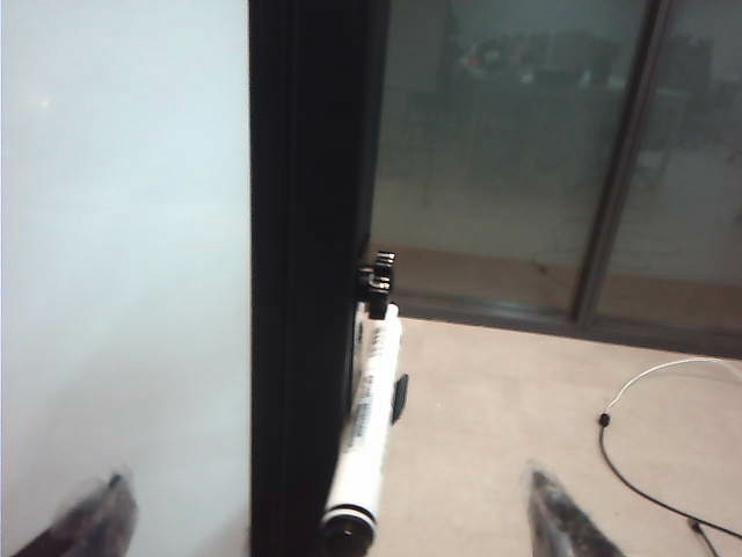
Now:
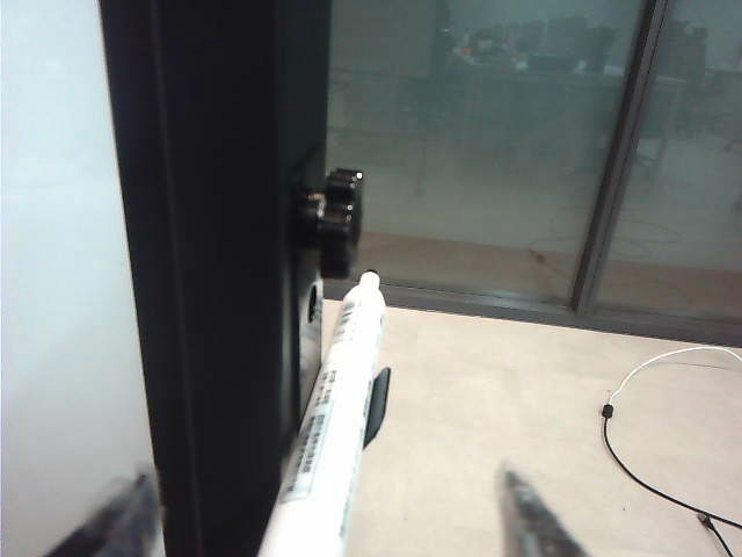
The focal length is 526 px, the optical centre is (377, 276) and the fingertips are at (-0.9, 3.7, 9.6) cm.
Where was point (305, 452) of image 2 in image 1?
[357, 425]
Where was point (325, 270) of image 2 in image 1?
[371, 315]
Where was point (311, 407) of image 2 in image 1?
[357, 399]
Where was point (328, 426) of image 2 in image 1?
[371, 411]
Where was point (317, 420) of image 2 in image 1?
[362, 406]
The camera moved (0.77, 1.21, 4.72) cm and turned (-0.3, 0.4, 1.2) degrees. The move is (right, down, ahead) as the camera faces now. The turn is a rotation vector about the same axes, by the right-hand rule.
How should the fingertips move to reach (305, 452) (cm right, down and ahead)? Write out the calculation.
Same point in image 1: (357, 425)
Lens distortion: small
Corrected for the turn = (357, 425) rotated by (0.3, -0.4, -1.2) degrees = (356, 422)
Disparity in x = 356 - 305 = 51 px
Pixels from centre = 356 - 377 = -21 px
Depth = (focal length * move right - pixels from centre * move ahead) / disparity = (526 * 0.77 - (-21) * 4.72) / 51 = (405.02 - (-99.12)) / 51 = 504.14 / 51 = 9.9 cm
Right of the camera = (x - centre x) * depth / focal length = (305 - 377) * 9.9 / 526 = -1.4 cm
Down from the camera = (y - centre y) * depth / focal length = (452 - 276) * 9.9 / 526 = 3.3 cm
From the fingertips = (right, down, depth) - fingertips = (-1.4, 3.3, 9.9) - (-0.9, 3.7, 9.6) = (-0.5, -0.4, 0.3) cm
Between the fingers? yes
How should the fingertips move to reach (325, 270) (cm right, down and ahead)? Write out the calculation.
Same point in image 1: (371, 315)
Lens distortion: small
Corrected for the turn = (371, 315) rotated by (0.3, -0.4, -1.2) degrees = (368, 312)
Disparity in x = 368 - 325 = 43 px
Pixels from centre = 368 - 377 = -9 px
Depth = (focal length * move right - pixels from centre * move ahead) / disparity = (526 * 0.77 - (-9) * 4.72) / 43 = (405.02 - (-42.48)) / 43 = 447.5 / 43 = 10.4 cm
Right of the camera = (x - centre x) * depth / focal length = (325 - 377) * 10.4 / 526 = -1.0 cm
Down from the camera = (y - centre y) * depth / focal length = (270 - 276) * 10.4 / 526 = -0.1 cm
From the fingertips = (right, down, depth) - fingertips = (-1.0, -0.1, 10.4) - (-0.9, 3.7, 9.6) = (-0.1, -3.8, 0.8) cm
Between the fingers? no
